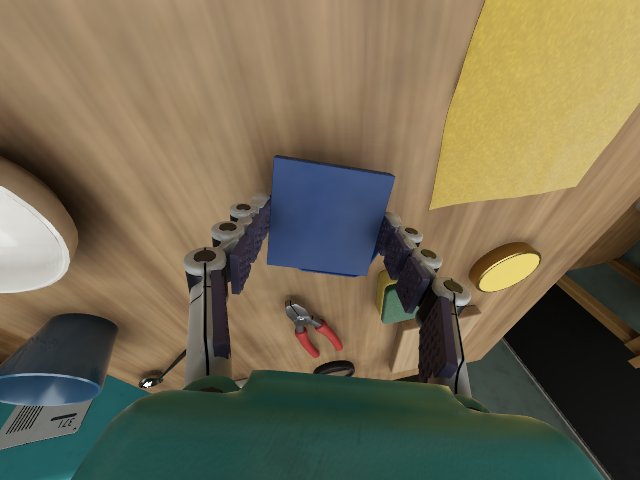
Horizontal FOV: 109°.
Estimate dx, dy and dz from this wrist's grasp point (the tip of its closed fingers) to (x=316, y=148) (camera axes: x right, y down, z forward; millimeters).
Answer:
(-6, -57, 13)

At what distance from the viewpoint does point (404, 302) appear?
11.1cm

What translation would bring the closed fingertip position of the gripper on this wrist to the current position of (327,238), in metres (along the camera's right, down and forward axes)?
(0.001, 0.007, 0.008)

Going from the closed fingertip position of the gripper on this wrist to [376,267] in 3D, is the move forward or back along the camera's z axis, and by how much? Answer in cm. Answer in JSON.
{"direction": "forward", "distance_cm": 11.5}

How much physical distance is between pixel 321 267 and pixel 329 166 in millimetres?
72

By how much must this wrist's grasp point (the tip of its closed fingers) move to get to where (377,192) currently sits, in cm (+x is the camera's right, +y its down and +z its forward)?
(3.3, -2.2, -0.5)

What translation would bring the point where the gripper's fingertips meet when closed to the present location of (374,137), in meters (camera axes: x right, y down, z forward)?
(0.035, -0.066, 0.014)

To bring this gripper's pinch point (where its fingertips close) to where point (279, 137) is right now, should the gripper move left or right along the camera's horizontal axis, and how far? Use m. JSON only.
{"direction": "left", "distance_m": 0.031}

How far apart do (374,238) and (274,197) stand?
2.88 inches

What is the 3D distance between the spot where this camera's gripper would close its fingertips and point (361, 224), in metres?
0.025

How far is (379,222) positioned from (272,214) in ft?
0.235

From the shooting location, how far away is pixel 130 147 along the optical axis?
14.2 cm

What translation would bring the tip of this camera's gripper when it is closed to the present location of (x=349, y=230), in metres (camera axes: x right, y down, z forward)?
(0.016, 0.001, 0.006)

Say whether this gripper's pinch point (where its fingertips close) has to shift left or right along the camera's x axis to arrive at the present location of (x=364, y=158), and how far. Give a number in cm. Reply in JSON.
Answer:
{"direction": "right", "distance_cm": 3.0}

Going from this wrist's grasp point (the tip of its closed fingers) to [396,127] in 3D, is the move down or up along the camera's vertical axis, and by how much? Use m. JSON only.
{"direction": "up", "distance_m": 0.072}

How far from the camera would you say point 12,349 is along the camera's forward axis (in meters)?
1.189

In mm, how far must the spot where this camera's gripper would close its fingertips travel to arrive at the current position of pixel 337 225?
9

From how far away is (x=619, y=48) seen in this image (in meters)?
0.151

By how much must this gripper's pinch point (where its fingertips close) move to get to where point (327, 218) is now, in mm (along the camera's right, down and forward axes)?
(1, -6, 2)

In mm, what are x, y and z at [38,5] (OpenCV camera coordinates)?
(-124, -103, 100)
